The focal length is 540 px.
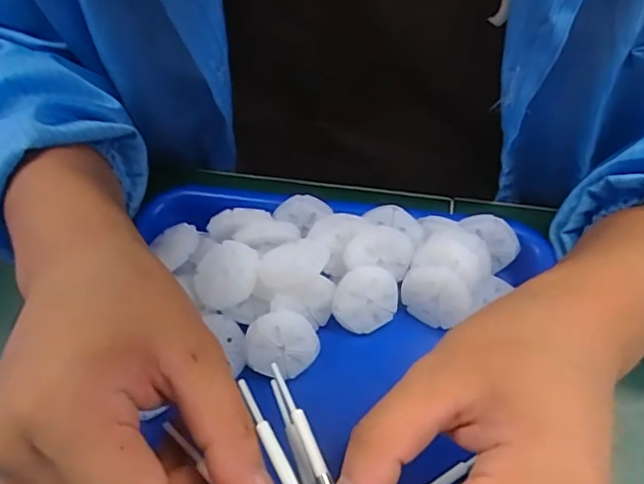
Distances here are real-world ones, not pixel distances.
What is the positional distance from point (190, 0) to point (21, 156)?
0.370 ft

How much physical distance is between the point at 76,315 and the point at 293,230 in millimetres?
139

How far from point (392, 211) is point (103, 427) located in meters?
0.187

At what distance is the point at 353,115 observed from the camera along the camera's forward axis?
0.343 metres

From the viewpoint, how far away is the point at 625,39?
249mm

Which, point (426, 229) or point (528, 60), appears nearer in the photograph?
point (528, 60)

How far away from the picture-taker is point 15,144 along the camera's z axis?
0.266 m

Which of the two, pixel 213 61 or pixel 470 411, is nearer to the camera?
pixel 470 411

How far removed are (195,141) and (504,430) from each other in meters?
0.273

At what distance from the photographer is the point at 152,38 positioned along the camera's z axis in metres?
0.297

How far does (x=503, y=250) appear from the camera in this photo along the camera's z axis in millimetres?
307

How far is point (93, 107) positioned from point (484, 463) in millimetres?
270

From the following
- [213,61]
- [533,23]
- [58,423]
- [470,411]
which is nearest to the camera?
[58,423]

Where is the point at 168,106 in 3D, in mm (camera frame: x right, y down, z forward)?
(-96, -84, 337)

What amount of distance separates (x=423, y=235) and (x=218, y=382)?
0.486 ft

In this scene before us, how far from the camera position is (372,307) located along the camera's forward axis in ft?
0.966

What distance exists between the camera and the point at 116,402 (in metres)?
0.173

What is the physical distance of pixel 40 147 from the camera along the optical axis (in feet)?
0.885

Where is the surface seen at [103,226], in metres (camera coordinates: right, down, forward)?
(-0.094, -0.007, 0.234)

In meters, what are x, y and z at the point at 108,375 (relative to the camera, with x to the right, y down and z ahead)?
(-0.070, 0.044, 0.177)

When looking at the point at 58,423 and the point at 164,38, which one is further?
the point at 164,38

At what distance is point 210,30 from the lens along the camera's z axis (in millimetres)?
278

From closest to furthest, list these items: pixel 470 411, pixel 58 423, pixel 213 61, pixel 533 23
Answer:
1. pixel 58 423
2. pixel 470 411
3. pixel 533 23
4. pixel 213 61
